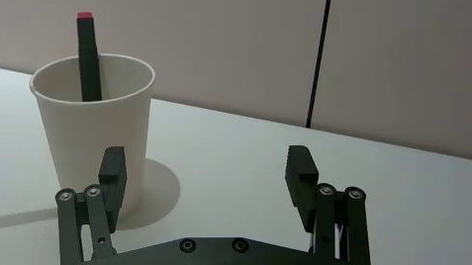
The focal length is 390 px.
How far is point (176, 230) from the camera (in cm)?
29.4
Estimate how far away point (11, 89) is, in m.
0.52
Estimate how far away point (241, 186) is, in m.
0.34
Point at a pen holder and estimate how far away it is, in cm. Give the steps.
Pixel: (94, 125)
Edge pixels: (44, 127), (146, 138)
Size in the image = √((146 − 44)² + (138 − 127)²) = 103 px
Real size ≈ 7.1 cm
Distance = focal length × real size ÷ size in the image = 390 × 7.1 ÷ 103 = 26.9 cm
